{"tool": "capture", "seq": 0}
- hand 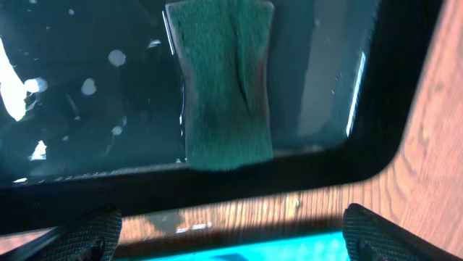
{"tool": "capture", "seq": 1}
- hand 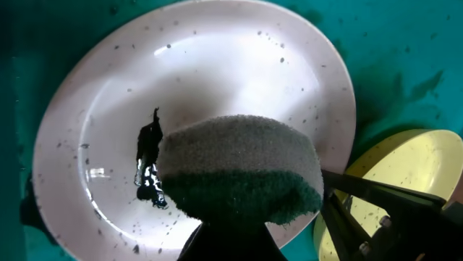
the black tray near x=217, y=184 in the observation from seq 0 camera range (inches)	6
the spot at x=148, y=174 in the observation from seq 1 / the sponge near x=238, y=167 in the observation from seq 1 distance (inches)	4
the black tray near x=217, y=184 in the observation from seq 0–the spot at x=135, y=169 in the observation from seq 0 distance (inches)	2
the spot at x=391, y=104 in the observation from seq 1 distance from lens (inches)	8
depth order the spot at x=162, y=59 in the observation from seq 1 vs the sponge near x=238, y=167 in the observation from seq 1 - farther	spot at x=162, y=59 in the observation from seq 1
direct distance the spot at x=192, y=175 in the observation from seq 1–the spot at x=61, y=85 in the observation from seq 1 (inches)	3
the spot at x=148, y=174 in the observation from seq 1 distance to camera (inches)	6
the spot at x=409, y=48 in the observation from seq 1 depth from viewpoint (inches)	7
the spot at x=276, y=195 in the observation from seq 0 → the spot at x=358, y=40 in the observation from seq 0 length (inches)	5
